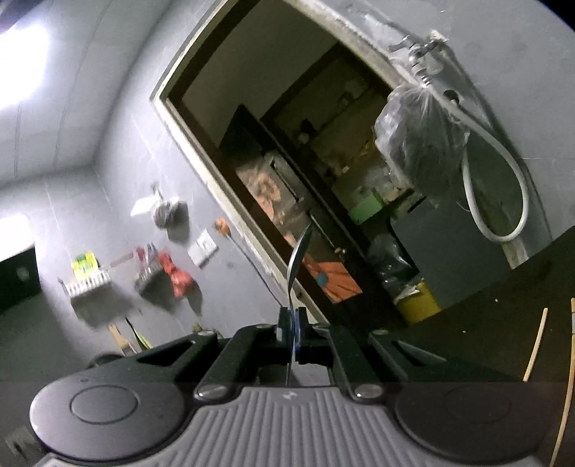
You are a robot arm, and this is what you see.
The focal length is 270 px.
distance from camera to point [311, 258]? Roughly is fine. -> 1895 mm
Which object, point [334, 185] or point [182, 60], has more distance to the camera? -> Point [334, 185]
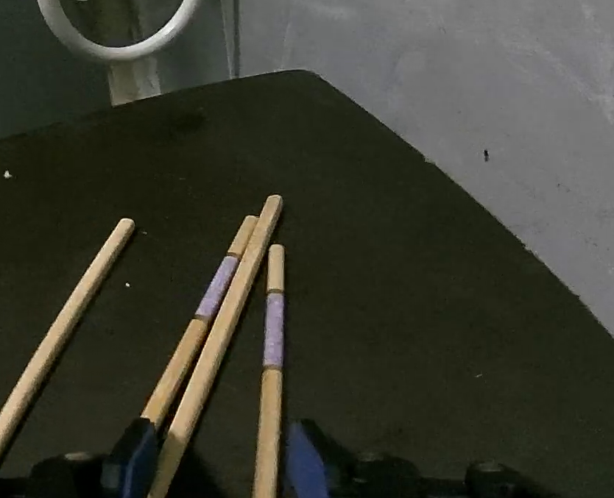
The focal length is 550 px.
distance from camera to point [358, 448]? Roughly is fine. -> 167 mm
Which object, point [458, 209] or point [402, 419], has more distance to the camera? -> Point [458, 209]
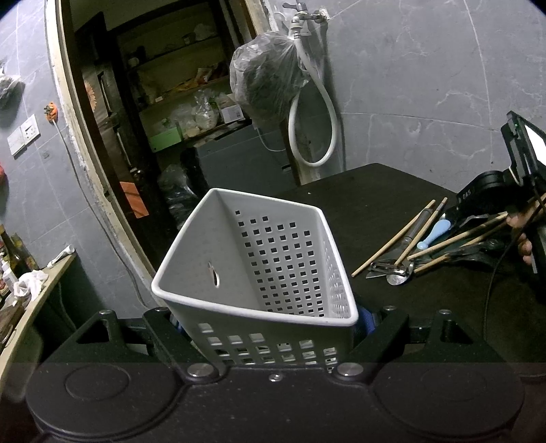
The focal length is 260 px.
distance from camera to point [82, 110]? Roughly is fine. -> 658 mm
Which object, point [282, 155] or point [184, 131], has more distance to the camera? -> Point [184, 131]
